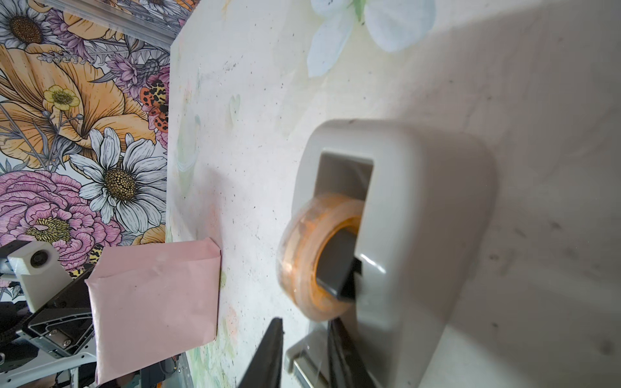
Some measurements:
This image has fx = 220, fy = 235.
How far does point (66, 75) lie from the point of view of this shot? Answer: 59.8cm.
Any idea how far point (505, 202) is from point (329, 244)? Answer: 6.4cm.
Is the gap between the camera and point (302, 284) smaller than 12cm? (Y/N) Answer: Y.
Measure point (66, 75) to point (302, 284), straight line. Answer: 91.4cm.
